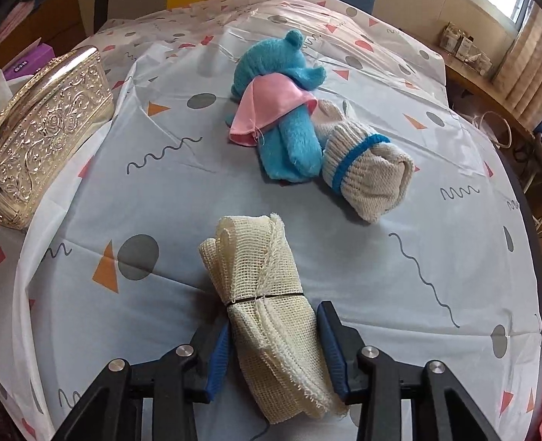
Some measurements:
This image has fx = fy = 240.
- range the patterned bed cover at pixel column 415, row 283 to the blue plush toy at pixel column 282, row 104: 6in
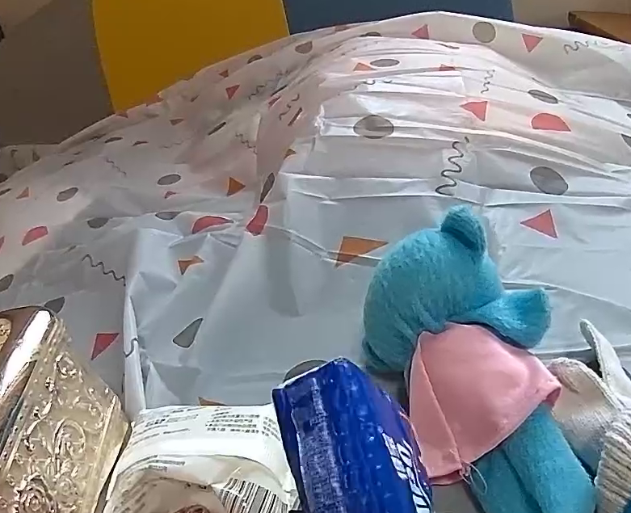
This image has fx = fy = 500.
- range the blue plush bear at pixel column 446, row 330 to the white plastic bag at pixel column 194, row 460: 5in
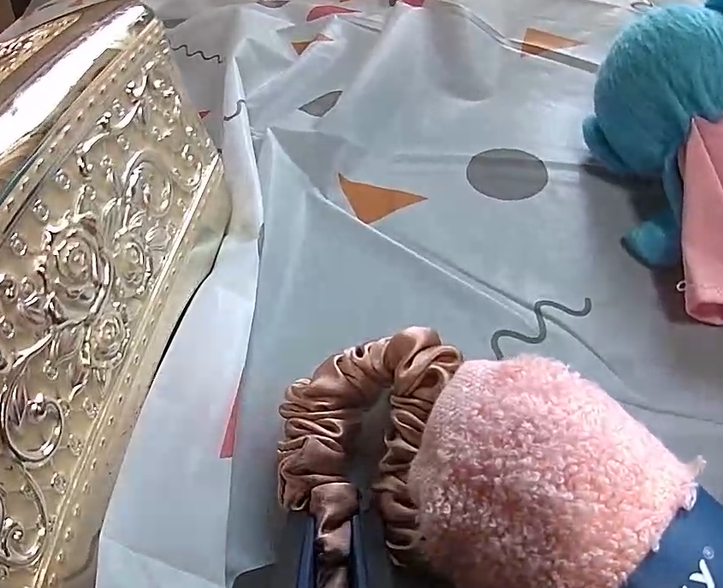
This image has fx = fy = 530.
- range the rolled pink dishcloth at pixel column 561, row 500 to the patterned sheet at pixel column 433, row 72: 8in
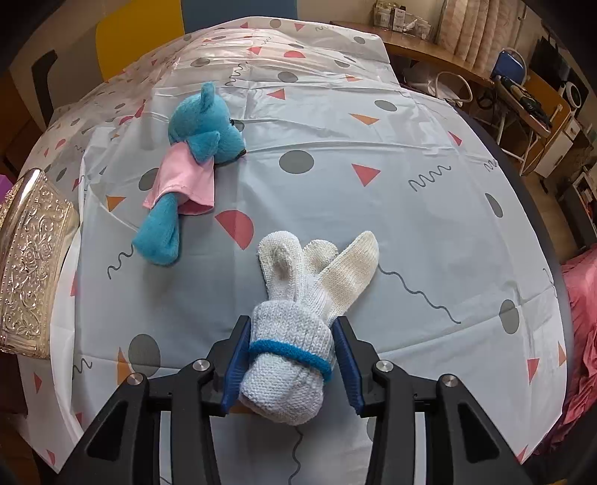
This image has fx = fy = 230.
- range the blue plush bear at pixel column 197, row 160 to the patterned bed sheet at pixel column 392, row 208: 6in
